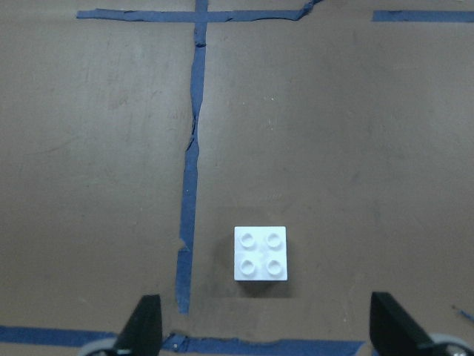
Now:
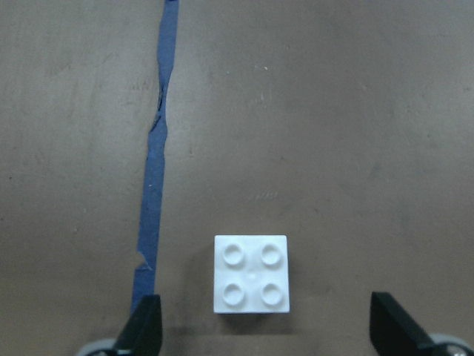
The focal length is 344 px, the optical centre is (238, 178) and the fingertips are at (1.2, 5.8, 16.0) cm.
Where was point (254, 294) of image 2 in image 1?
[262, 268]
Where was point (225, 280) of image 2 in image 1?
[242, 258]
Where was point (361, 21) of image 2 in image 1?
[347, 59]
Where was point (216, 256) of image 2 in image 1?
[235, 241]
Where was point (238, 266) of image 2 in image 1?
[251, 248]
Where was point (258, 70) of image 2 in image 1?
[267, 100]
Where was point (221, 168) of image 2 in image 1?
[238, 177]
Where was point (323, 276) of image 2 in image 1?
[313, 255]
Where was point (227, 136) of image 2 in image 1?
[243, 153]
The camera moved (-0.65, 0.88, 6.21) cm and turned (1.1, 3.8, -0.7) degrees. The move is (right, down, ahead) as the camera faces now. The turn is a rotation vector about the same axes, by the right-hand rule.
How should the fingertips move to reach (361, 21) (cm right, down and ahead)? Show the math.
Same point in image 1: (347, 59)
Lens distortion: small
With the camera's turn undone = (347, 59) rotated by (-1.1, -3.8, 0.7) degrees = (323, 70)
Disparity in y = 70 - 21 = 49 px
Pixels from centre = 70 - 178 = -108 px
Depth = (focal length * move down - pixels from centre * move ahead) / disparity = (344 * 0.88 - (-108) * 6.21) / 49 = (302.72 - (-670.68)) / 49 = 973.4 / 49 = 19.9 cm
Right of the camera = (x - centre x) * depth / focal length = (361 - 238) * 19.9 / 344 = 7.1 cm
Down from the camera = (y - centre y) * depth / focal length = (21 - 178) * 19.9 / 344 = -9.1 cm
From the fingertips = (right, down, depth) - fingertips = (7.1, -9.1, 19.9) - (1.2, 5.8, 16.0) = (5.9, -14.9, 3.9) cm
Is that point where the fingertips would close? no
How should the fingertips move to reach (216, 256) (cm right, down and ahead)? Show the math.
Same point in image 1: (235, 241)
Lens distortion: small
With the camera's turn undone = (235, 241) rotated by (-1.1, -3.8, 0.7) degrees = (211, 248)
Disparity in y = 248 - 256 = -8 px, too small to triangulate
Estimated depth ~ 14.7 cm
Right of the camera = (x - centre x) * depth / focal length = (216 - 238) * 14.7 / 344 = -0.9 cm
Down from the camera = (y - centre y) * depth / focal length = (256 - 178) * 14.7 / 344 = 3.3 cm
From the fingertips = (right, down, depth) - fingertips = (-0.9, 3.3, 14.7) - (1.2, 5.8, 16.0) = (-2.1, -2.5, -1.3) cm
Is that point where the fingertips would close? no
